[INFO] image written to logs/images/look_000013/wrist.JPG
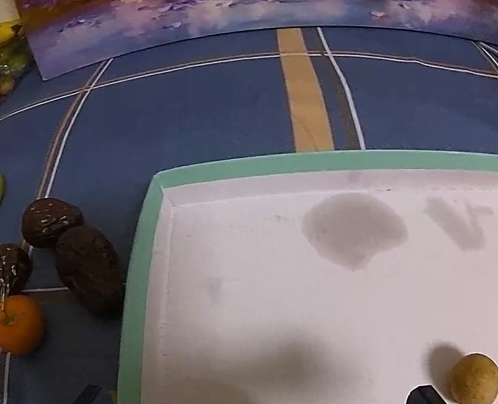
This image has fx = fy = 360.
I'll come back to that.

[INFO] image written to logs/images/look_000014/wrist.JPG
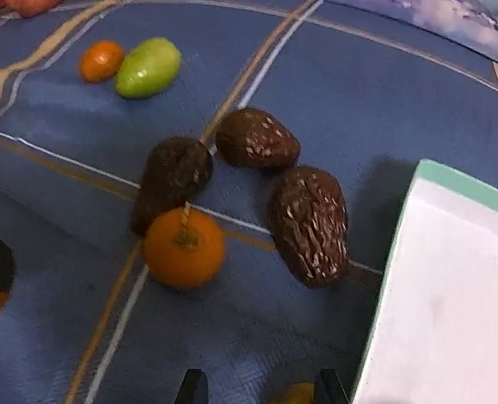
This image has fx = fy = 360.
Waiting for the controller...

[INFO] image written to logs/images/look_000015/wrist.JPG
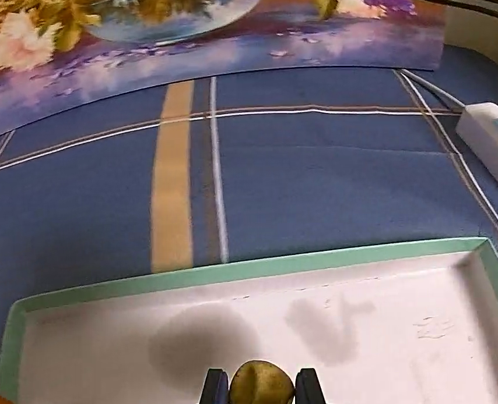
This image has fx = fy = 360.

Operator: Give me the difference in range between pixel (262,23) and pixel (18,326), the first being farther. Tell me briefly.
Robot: About 14.7 cm further away.
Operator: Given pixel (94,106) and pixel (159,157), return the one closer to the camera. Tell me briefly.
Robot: Should be pixel (159,157).
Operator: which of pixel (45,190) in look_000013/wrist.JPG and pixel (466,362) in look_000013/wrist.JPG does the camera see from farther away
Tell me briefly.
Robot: Pixel (45,190) in look_000013/wrist.JPG, by depth.
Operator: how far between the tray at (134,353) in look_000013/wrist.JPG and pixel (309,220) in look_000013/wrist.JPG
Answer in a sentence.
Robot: I'd say 11.9 cm.
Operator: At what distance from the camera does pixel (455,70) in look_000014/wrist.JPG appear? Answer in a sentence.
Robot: It's 26.6 cm away.
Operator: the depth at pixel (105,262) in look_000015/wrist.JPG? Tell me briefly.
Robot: 21.5 cm from the camera.
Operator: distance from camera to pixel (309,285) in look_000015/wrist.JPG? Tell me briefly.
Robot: 19.5 cm.
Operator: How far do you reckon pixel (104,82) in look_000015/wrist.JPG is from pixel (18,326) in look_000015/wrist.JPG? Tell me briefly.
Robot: ~25.6 cm
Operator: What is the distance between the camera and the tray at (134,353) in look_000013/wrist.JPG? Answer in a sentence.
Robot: The tray at (134,353) in look_000013/wrist.JPG sits about 14.6 cm away.
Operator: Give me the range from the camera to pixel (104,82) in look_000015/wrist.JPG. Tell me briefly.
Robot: 33.6 cm from the camera.
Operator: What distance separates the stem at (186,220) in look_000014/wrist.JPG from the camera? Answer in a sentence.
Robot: The camera is 14.4 cm from the stem at (186,220) in look_000014/wrist.JPG.
